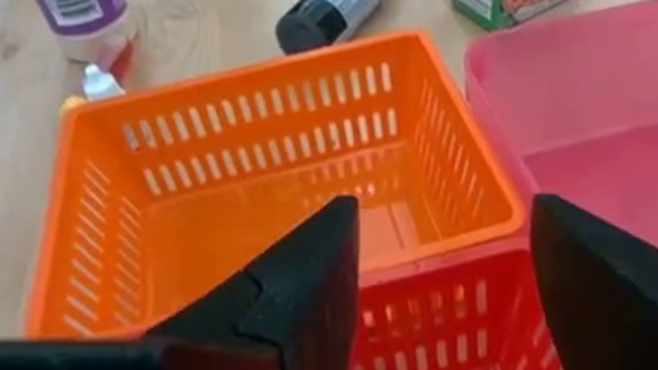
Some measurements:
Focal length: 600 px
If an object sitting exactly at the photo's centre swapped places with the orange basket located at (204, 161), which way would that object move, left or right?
left
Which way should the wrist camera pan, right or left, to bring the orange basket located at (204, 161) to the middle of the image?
left
